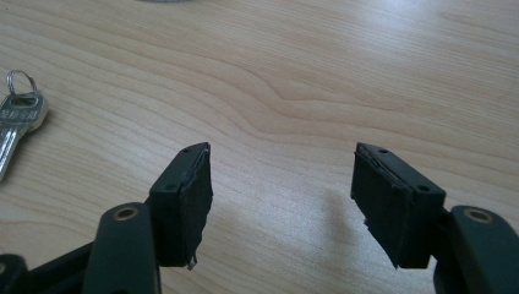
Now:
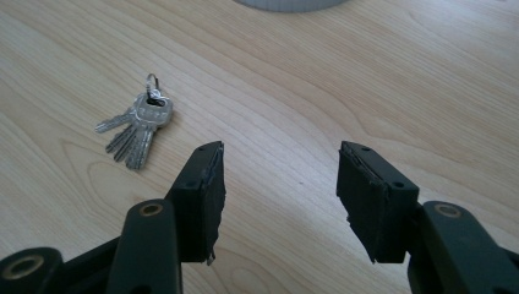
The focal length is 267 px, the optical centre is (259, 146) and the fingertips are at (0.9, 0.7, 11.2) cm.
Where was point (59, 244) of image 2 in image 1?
out of view
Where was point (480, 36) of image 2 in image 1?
out of view
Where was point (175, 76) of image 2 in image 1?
[59, 76]
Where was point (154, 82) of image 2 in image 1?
[26, 82]
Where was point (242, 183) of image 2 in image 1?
[136, 177]
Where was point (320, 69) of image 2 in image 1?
[223, 44]
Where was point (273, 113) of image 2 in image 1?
[172, 95]
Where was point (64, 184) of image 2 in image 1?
out of view
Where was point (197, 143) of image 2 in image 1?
[81, 143]
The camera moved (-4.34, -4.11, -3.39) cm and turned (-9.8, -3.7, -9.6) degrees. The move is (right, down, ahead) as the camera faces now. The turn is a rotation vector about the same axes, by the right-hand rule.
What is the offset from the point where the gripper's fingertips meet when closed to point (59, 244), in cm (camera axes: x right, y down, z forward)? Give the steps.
Match in image 1: out of view, so can't triangulate
Depth ≈ 16.5 cm
Right of the camera = (x - centre x) × depth / focal length = (59 - 259) × 16.5 / 267 = -12.4 cm
Down from the camera = (y - centre y) × depth / focal length = (244 - 146) × 16.5 / 267 = 6.1 cm
Offset = (right, down, depth) - fingertips = (-12.4, 6.1, 16.5) - (0.9, 0.7, 11.2) = (-13.3, 5.4, 5.3) cm
Would closing now pinch that exact spot? no
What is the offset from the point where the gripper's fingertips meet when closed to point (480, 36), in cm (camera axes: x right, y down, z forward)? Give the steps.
Match in image 1: out of view, so can't triangulate
Depth ≈ 20.0 cm
Right of the camera ≈ 16.8 cm
Down from the camera ≈ -8.4 cm
Offset = (right, down, depth) - fingertips = (16.8, -8.4, 20.0) - (0.9, 0.7, 11.2) = (15.9, -9.1, 8.8) cm
Would closing now pinch that exact spot? no
